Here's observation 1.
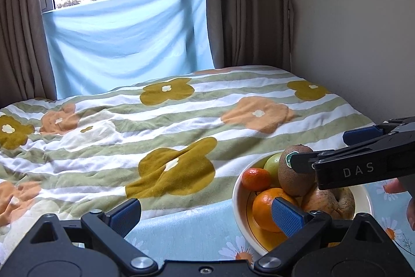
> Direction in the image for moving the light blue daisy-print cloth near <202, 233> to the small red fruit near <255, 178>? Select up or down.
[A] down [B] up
[B] up
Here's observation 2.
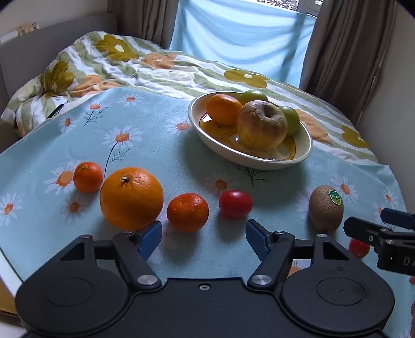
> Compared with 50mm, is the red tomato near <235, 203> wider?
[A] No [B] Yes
[A] No
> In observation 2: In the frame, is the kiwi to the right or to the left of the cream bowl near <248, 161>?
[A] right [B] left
[A] right
